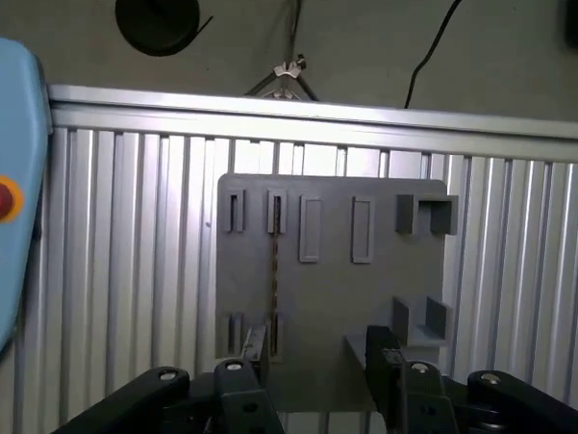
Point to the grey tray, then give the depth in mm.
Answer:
[330,294], 341 mm

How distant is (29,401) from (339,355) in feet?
0.925

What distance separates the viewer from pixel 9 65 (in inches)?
11.37

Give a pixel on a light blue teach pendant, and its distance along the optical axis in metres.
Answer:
[2,158], 0.292 metres

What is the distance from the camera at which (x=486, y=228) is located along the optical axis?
358 millimetres

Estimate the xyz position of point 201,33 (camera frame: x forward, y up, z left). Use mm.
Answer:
(1099, 533, 254)

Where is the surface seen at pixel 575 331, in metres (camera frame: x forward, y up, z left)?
(0.366, -0.111, -0.278)

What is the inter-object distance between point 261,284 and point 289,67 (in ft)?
1.973

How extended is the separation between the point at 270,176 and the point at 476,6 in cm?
117.1

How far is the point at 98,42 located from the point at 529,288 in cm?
120.5

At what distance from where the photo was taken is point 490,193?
0.357m

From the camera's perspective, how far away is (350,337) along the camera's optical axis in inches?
13.33

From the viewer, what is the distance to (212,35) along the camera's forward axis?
1101 millimetres

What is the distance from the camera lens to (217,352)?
0.331m

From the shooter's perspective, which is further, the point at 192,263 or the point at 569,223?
the point at 569,223

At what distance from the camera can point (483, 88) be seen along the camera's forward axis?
3.819 ft

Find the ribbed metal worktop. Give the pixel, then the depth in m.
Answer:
(122, 235), 0.334 m

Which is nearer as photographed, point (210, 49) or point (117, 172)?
point (117, 172)

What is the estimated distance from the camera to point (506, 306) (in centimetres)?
36.1

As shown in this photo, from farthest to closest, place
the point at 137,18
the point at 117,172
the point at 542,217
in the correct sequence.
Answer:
the point at 137,18 > the point at 542,217 > the point at 117,172
